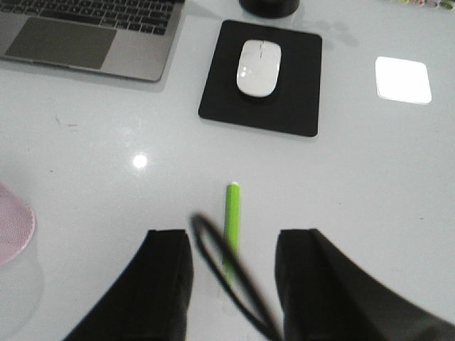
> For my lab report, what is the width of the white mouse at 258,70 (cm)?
5.7 centimetres
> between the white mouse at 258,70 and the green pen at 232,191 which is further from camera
the white mouse
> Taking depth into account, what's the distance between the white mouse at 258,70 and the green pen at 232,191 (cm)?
18.8 centimetres
